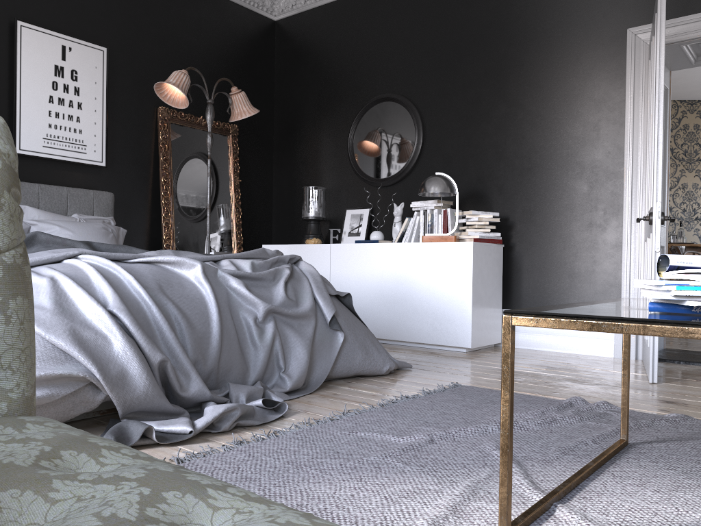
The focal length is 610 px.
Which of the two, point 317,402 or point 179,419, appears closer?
point 179,419

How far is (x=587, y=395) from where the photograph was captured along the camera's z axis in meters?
3.25

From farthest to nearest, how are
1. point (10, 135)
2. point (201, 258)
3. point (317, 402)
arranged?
point (201, 258) → point (317, 402) → point (10, 135)

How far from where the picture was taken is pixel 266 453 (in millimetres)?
2133

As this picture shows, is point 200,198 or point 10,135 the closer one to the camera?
point 10,135

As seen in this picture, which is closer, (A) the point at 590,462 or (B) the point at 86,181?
(A) the point at 590,462

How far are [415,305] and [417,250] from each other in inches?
18.1

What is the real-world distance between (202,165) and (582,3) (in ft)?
12.4

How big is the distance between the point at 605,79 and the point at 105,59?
424 cm

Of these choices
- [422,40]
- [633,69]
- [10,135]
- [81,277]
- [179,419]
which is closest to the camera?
[10,135]

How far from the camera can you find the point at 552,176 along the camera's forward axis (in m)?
5.04

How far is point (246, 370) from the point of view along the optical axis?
302 centimetres

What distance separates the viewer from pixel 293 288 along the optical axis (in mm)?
3455

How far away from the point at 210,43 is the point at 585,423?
214 inches

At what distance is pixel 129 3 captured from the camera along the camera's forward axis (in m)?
5.61

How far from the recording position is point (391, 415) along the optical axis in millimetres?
2710

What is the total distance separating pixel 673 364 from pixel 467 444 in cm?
289

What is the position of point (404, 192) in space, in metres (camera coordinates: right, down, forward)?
(0.53, -0.81, 5.95)

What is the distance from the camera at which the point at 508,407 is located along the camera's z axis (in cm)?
145

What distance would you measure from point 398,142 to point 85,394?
4.31 m

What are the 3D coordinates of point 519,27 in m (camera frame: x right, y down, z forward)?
(1.46, -2.12, 5.21)

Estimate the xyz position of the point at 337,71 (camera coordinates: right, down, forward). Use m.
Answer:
(-0.14, -2.17, 6.49)

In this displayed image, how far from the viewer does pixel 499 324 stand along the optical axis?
17.0ft
